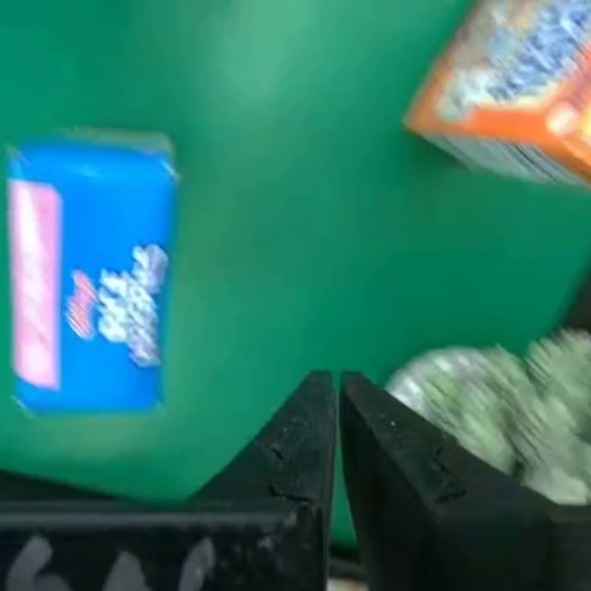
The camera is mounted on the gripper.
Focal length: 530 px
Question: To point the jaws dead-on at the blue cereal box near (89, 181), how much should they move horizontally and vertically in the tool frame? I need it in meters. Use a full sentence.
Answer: The in-plane displacement from the gripper axis to the blue cereal box near (89, 181) amounts to 0.058 meters to the left and 0.039 meters up.

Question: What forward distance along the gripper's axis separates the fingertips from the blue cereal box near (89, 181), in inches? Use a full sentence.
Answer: Ignoring sideways offset, the blue cereal box near (89, 181) is ahead of the fingertips along the approach axis by 1.3 inches.

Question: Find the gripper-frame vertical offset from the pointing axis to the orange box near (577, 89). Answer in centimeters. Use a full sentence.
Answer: The gripper's vertical error to the orange box near (577, 89), expressed in its own frame, is 6.1 centimeters up.

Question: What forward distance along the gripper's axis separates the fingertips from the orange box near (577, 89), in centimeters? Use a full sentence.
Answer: The remaining forward travel before the fingers are even with the orange box near (577, 89) is 7.8 centimeters.

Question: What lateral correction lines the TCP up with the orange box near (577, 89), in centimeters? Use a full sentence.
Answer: To be in line with the orange box near (577, 89), the fingertips should slide 7.8 centimeters to the right.

